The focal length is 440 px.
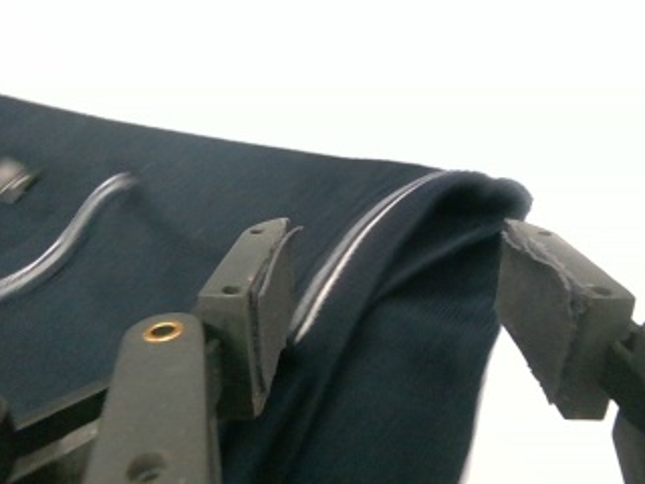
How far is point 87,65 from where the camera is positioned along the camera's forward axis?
0.344 meters

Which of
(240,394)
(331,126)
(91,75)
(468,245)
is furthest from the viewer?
(91,75)

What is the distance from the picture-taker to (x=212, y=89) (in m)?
0.298

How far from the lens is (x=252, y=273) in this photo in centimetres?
8.4

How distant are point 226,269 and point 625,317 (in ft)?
0.238

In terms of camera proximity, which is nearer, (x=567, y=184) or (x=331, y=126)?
(x=567, y=184)

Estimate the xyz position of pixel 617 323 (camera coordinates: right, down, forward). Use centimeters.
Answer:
(5.1, 1.4, 7.1)

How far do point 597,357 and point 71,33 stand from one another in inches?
17.85

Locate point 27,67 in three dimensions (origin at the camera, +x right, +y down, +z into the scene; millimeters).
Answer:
(-226, -134, 355)

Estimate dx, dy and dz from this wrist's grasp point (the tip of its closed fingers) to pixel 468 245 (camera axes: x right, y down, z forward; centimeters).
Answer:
(4.0, -0.7, 5.8)

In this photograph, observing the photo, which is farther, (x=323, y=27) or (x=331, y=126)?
(x=323, y=27)

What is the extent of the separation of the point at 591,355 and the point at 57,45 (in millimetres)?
438

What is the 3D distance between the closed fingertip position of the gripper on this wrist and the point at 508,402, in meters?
0.069

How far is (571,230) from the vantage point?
0.183 meters

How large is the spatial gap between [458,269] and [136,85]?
0.263 metres

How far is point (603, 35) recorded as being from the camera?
280 mm

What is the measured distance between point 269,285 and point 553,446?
0.369 ft

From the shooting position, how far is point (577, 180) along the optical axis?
20.1cm

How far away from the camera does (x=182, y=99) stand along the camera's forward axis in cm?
29.4

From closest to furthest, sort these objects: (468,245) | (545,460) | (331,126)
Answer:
(545,460) → (468,245) → (331,126)

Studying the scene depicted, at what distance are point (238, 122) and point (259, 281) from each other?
20.4cm

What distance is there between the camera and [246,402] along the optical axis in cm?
8.2

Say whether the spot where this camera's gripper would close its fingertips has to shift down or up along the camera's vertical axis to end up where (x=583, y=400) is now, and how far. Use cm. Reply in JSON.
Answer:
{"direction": "down", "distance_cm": 2.1}

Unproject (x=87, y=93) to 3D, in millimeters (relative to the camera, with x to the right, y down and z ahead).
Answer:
(-161, -102, 315)

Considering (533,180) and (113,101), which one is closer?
(533,180)

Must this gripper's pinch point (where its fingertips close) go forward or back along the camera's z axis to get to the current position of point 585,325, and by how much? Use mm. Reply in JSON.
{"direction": "back", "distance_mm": 40}

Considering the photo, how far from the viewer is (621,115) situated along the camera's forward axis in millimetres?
227
